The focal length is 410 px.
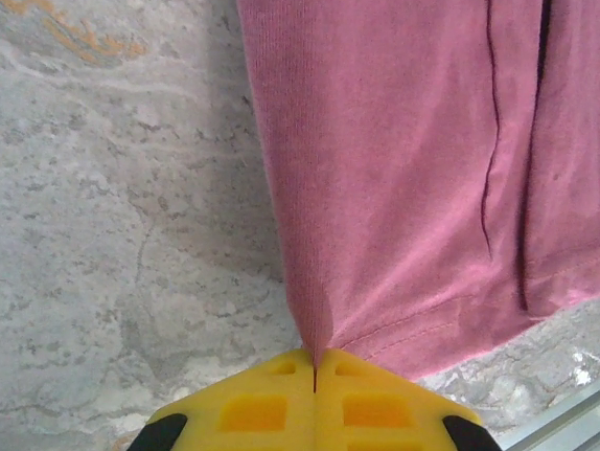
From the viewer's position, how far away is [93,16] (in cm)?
8.2

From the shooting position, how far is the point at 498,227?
13.7cm

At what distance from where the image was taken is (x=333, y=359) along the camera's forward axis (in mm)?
84

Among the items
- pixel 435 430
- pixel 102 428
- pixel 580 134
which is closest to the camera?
pixel 435 430

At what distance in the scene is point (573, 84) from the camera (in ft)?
0.446

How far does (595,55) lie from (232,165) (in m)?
0.138

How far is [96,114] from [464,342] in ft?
0.414

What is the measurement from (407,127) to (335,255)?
42 mm

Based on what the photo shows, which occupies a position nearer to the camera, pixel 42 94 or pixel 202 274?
pixel 42 94

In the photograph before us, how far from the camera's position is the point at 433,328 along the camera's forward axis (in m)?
0.131

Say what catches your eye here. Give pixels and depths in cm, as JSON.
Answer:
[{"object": "cloth", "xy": [408, 156], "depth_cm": 11.6}]

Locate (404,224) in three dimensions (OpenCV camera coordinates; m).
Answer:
(0.030, 0.000, 0.117)

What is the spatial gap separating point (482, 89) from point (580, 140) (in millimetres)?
50

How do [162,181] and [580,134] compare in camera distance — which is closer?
[162,181]

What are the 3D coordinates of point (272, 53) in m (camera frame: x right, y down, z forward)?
(-0.006, -0.039, 0.093)

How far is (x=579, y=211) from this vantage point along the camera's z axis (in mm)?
150

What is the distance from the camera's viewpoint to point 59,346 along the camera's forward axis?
0.305 feet

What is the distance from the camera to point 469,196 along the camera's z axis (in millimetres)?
128
